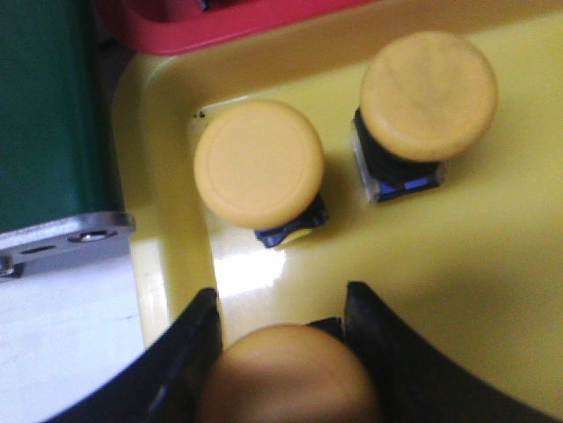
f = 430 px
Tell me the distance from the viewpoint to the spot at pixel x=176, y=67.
0.190m.
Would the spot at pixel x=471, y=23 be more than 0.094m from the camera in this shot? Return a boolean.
True
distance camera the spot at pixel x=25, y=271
0.213m.
